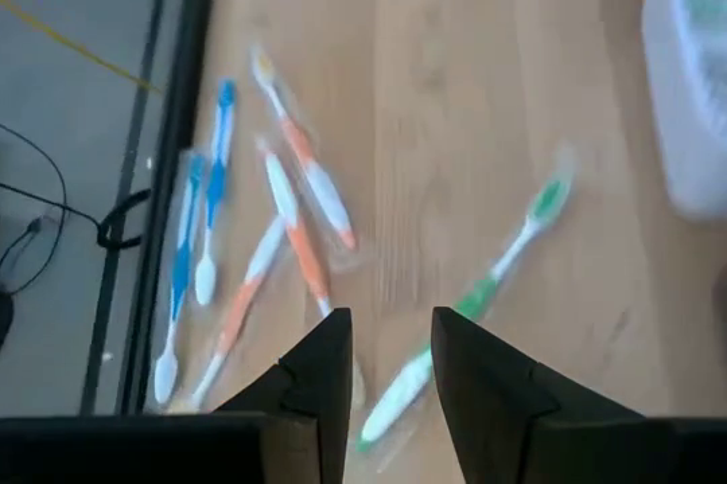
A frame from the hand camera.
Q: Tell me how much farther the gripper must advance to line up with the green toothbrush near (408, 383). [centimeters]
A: 10.0 cm
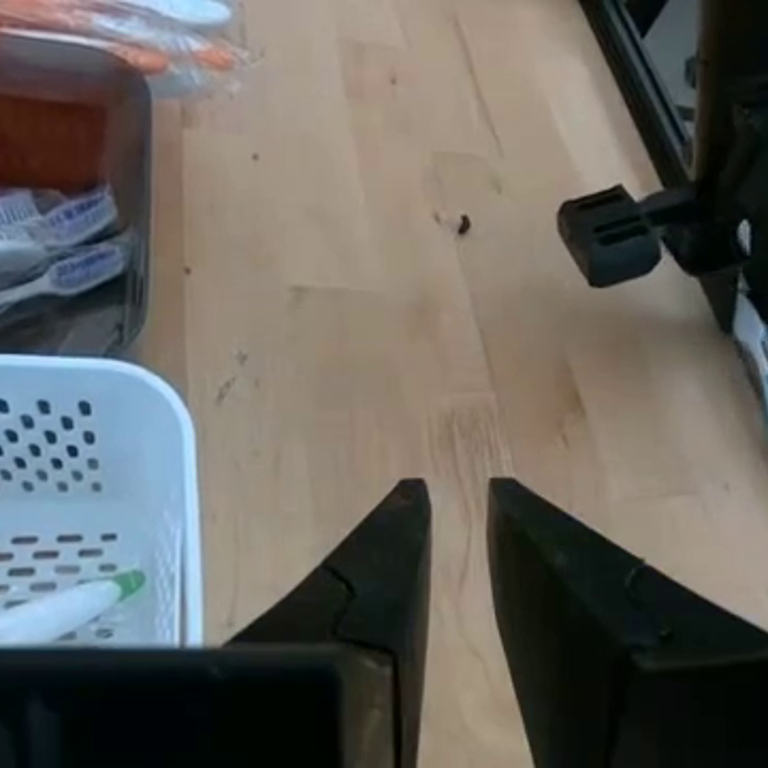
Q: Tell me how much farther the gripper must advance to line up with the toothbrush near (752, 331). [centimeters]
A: 26.0 cm
